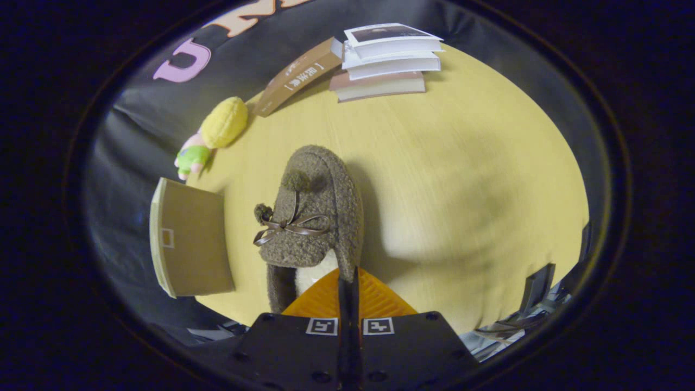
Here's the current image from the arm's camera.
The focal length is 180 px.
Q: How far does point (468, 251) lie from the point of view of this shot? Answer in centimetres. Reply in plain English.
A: Measured from the camera, point (468, 251) is 16.6 cm away.
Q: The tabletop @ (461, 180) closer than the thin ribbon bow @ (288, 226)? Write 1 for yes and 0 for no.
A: 0
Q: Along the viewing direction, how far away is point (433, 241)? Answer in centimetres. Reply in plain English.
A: The distance between the lens and point (433, 241) is 18.6 cm.
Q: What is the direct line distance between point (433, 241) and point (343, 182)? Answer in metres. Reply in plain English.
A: The vector from point (433, 241) to point (343, 182) has a length of 0.128 m.
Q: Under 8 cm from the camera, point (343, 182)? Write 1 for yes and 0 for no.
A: 0
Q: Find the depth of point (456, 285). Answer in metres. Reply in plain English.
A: From where the picture was taken, point (456, 285) is about 0.158 m away.
